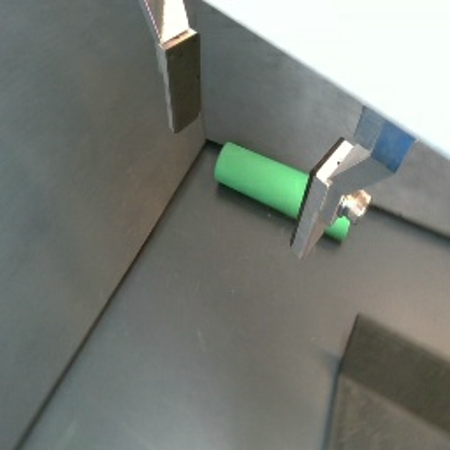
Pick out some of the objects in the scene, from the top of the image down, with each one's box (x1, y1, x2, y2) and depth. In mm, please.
- green cylinder: [214, 142, 350, 241], 292 mm
- dark gray block: [327, 316, 450, 450], 209 mm

